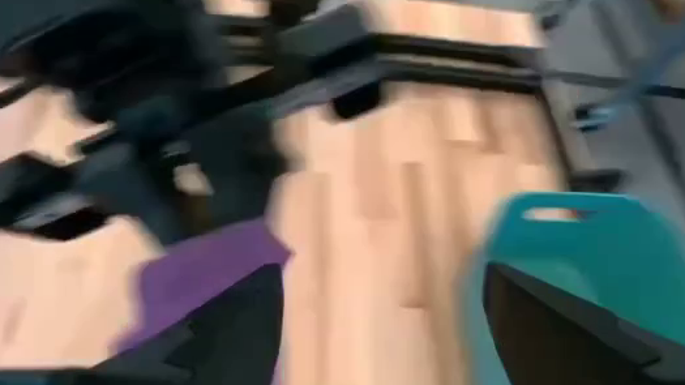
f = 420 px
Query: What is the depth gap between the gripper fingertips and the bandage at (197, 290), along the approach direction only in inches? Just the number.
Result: 1.2
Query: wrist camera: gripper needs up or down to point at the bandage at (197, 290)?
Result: down
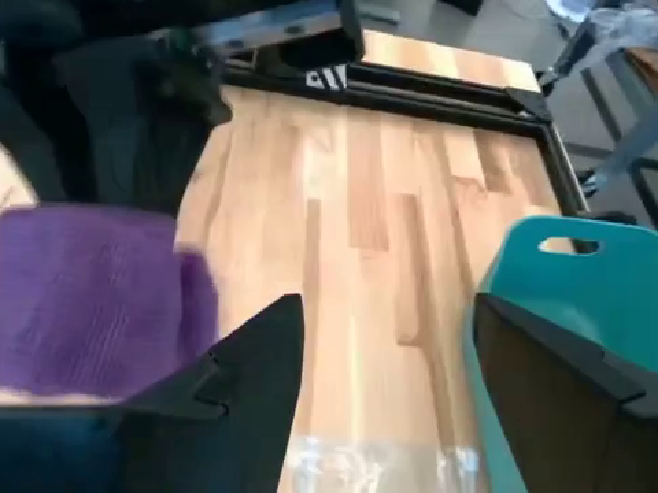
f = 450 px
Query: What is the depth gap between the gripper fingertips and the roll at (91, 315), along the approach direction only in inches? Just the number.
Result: 0.5
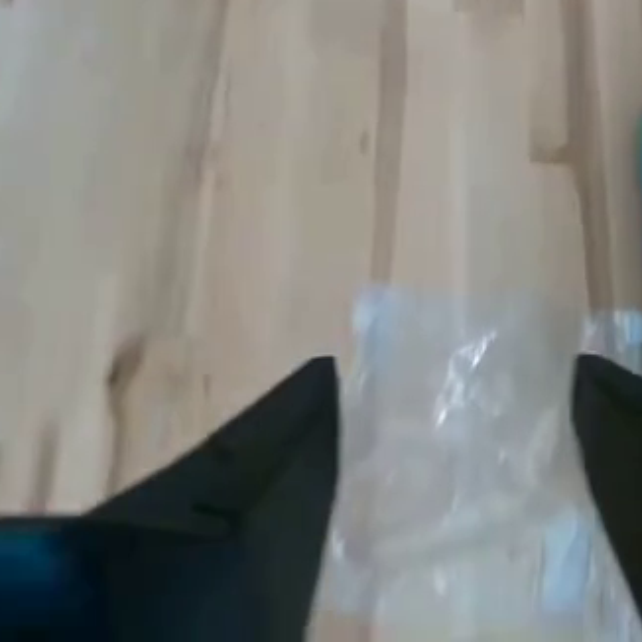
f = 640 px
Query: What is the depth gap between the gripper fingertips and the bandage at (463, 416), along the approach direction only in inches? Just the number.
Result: 7.1
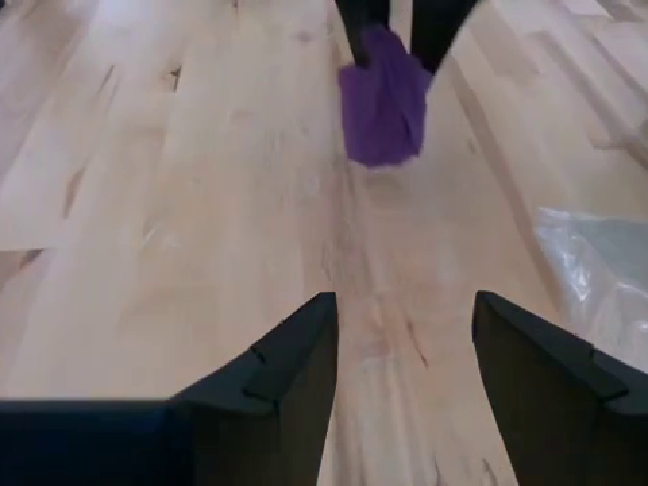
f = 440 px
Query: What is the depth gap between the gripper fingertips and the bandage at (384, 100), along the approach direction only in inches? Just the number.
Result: 6.1
